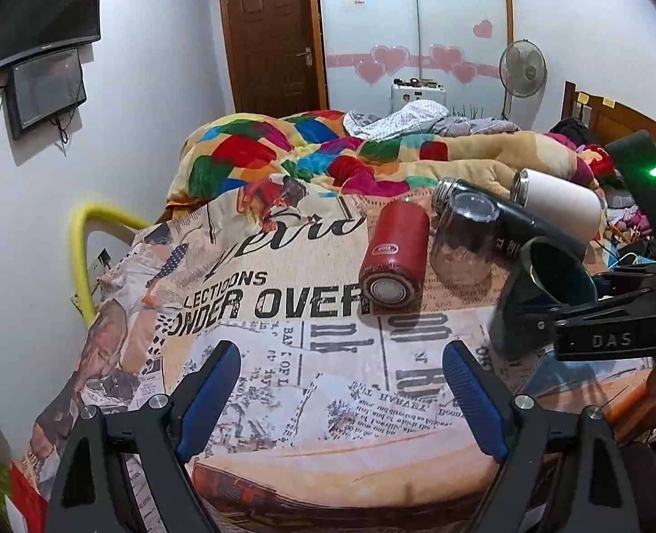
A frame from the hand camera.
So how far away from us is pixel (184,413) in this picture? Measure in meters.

Around 0.066 m.

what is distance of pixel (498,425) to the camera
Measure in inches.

Around 2.3 in.

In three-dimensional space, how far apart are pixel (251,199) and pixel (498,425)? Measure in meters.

Around 0.558 m.

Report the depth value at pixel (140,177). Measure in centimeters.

Around 122.4 cm.

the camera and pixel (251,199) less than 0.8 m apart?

Yes.

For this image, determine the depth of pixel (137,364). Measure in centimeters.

Around 30.2 cm.

